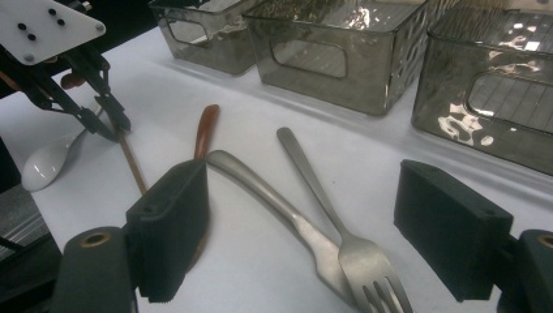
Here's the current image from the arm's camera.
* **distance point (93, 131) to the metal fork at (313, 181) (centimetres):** 23
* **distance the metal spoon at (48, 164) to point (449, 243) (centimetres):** 35
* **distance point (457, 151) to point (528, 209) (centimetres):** 6
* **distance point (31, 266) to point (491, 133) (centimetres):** 40
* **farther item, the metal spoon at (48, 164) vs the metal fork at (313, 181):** metal spoon
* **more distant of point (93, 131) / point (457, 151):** point (93, 131)
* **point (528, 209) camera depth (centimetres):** 17
